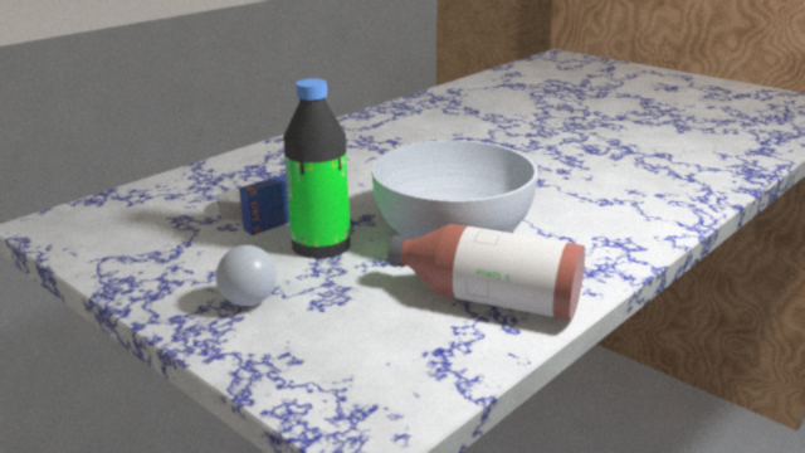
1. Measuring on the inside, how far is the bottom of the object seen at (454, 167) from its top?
6.9 centimetres
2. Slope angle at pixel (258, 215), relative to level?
90 deg
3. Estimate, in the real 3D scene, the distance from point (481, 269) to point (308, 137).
21.7 centimetres
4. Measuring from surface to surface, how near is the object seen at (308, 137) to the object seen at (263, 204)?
3.8 centimetres
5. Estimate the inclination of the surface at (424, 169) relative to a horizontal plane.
75 deg
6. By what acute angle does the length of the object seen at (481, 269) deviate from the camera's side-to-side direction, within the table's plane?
22 deg
